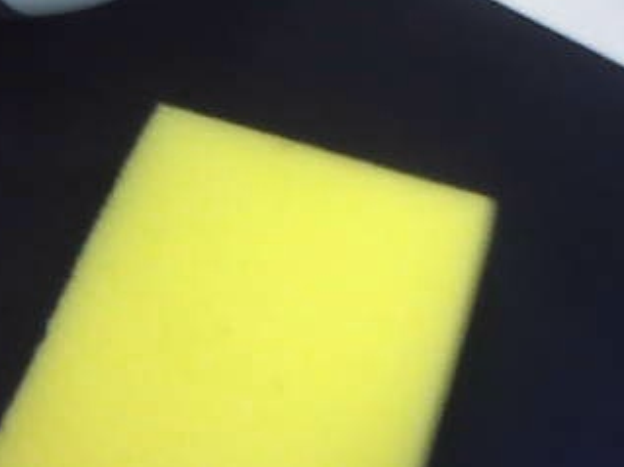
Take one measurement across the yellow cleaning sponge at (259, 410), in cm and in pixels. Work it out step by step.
Real size ≈ 6.5 cm
Opposite edges: (39, 350), (424, 455)
Apparent size = √((424 − 39)² + (455 − 350)²) = 399 px
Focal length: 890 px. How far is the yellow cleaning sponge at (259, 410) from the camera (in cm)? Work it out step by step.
Distance = focal length × real size ÷ apparent size = 890 × 6.5 ÷ 399 = 14.5 cm
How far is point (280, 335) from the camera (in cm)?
15.0
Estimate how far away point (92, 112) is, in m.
0.20
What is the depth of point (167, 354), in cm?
14.7
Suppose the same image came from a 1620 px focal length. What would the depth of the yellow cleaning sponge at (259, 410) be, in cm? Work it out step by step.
Distance = focal length × real size ÷ apparent size = 1620 × 6.5 ÷ 399 = 26.4 cm
